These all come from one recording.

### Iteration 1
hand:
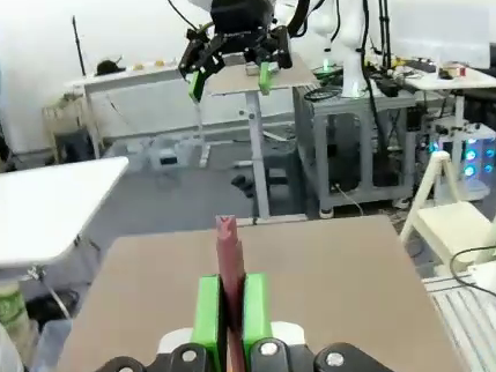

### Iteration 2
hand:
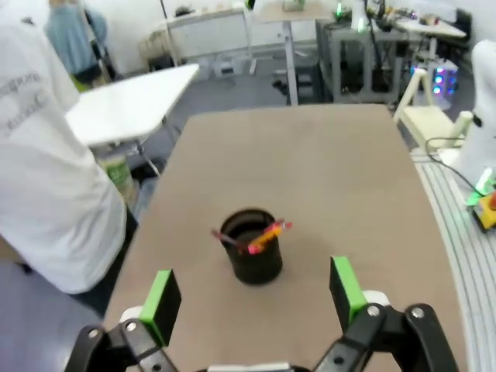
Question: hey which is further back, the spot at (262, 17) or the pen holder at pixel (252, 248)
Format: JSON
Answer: {"answer": "spot at (262, 17)"}

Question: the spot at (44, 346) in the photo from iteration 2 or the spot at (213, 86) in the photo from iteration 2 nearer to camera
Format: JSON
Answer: {"answer": "spot at (44, 346) in the photo from iteration 2"}

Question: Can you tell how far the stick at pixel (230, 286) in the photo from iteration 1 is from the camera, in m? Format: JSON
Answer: {"answer_m": 0.14}

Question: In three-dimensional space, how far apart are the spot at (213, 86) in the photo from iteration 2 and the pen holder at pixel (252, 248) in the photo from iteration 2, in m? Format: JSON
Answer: {"answer_m": 3.32}

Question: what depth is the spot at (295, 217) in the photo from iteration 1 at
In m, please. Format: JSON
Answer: {"answer_m": 2.67}

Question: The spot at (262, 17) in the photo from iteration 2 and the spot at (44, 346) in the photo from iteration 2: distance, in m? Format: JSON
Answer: {"answer_m": 2.92}

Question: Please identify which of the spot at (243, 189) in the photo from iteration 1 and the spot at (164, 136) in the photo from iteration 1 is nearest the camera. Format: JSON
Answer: {"answer": "spot at (243, 189) in the photo from iteration 1"}

